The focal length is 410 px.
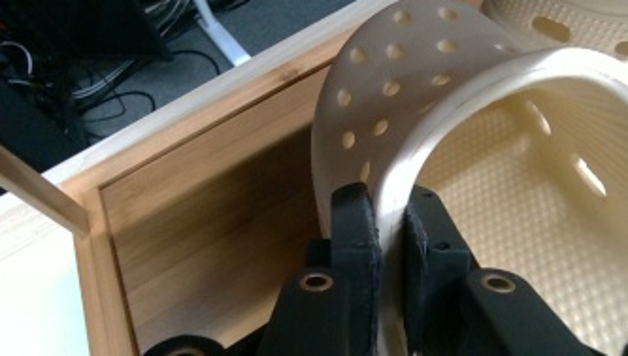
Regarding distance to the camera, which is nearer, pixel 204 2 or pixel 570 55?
pixel 570 55

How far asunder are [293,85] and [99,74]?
5.743 ft

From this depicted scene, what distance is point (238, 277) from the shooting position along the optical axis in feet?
0.678

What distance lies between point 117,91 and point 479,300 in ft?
6.121

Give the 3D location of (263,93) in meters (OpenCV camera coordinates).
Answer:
(-0.034, -0.058, 0.285)

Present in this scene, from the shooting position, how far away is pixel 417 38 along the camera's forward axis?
0.156 m

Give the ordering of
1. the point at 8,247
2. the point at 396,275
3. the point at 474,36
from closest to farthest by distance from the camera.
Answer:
the point at 396,275
the point at 474,36
the point at 8,247

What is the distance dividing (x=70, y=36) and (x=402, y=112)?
1.772 metres

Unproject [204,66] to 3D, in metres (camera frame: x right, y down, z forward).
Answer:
(-0.428, -0.438, 1.666)

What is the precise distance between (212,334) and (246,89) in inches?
6.63

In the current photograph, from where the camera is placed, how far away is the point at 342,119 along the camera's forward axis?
155 millimetres

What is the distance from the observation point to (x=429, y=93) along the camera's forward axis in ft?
0.390

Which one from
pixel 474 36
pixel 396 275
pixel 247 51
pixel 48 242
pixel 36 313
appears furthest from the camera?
pixel 247 51

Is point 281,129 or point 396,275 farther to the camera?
point 281,129

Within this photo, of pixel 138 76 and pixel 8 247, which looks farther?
pixel 138 76

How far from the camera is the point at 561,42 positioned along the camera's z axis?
6.53 inches

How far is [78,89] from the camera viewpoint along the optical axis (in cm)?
173.6

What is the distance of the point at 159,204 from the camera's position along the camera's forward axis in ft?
0.818

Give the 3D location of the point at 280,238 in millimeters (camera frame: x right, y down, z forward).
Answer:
(-17, 31, 214)

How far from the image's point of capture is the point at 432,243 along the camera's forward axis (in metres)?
0.074

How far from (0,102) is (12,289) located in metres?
1.142

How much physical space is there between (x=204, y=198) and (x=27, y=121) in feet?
4.046

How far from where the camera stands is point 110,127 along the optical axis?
5.178 ft
